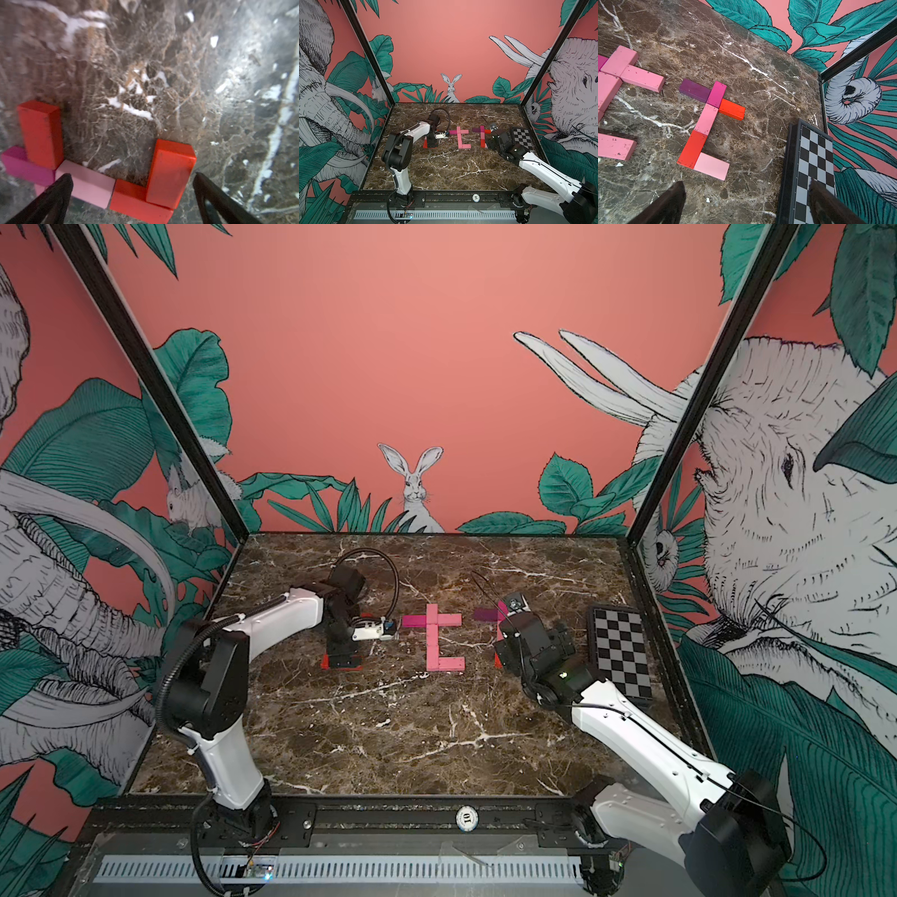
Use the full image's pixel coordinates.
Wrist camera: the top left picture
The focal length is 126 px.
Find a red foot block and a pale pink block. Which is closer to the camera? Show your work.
Red foot block: pixel (169, 173), depth ≈ 10.2 cm
Pale pink block: pixel (90, 184), depth ≈ 12.5 cm
Depths: 10.2 < 12.5
Closer: red foot block
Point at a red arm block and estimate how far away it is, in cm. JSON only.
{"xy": [41, 133], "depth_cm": 11.1}
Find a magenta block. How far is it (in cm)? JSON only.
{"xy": [23, 166], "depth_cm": 13.4}
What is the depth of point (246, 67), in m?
0.079
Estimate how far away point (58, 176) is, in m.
0.130
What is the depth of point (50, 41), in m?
0.094
